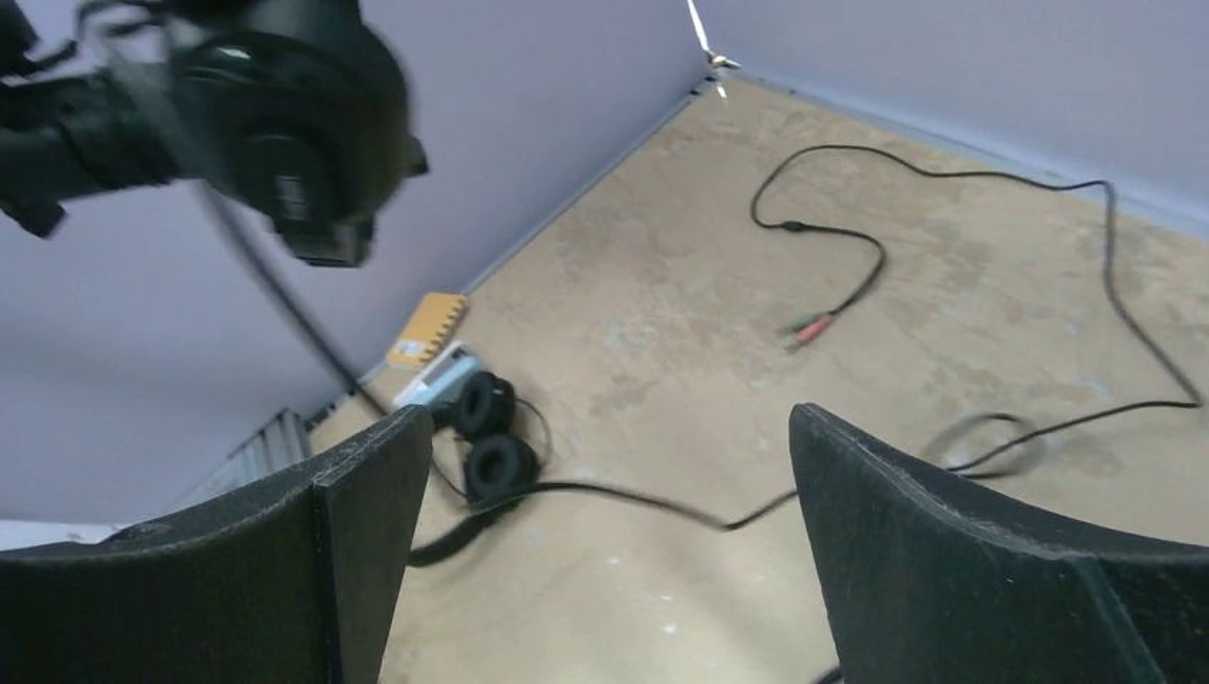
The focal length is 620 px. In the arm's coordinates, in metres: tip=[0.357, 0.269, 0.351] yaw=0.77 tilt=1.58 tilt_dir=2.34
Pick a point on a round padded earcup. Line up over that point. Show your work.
Round padded earcup: at (485, 409)
Where the gripper would land: (844, 682)
Offset right in the picture ≈ -0.262 m
Offset up in the picture ≈ 0.240 m
Picture right, in the arm's axes = (cos(yaw), sin(yaw)) = (cos(0.77), sin(0.77)) = (0.718, 0.696)
Picture up, in the arm's axes = (-sin(yaw), cos(yaw)) = (-0.696, 0.718)
Move = offset right * picture right + offset up * picture up = -0.262 * (0.718, 0.696) + 0.240 * (-0.696, 0.718) = (-0.355, -0.010) m
New position = tip + move = (0.357, 0.269) + (-0.355, -0.010) = (0.002, 0.259) m
Length of the move = sqrt((-0.355)^2 + (-0.010)^2) = 0.355 m
Already lined up (within 0.02 m)? 0.355 >= 0.02, so no
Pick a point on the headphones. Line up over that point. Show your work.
Headphones: at (501, 466)
Where the gripper would land: (844, 682)
Offset right in the picture ≈ -0.255 m
Offset up in the picture ≈ 0.192 m
Picture right, in the arm's axes = (cos(yaw), sin(yaw)) = (cos(0.77), sin(0.77)) = (0.718, 0.696)
Picture up, in the arm's axes = (-sin(yaw), cos(yaw)) = (-0.696, 0.718)
Move = offset right * picture right + offset up * picture up = -0.255 * (0.718, 0.696) + 0.192 * (-0.696, 0.718) = (-0.317, -0.040) m
New position = tip + move = (0.357, 0.269) + (-0.317, -0.040) = (0.040, 0.229) m
Length of the move = sqrt((-0.317)^2 + (-0.040)^2) = 0.320 m
Already lined up (within 0.02 m)? 0.320 >= 0.02, so no
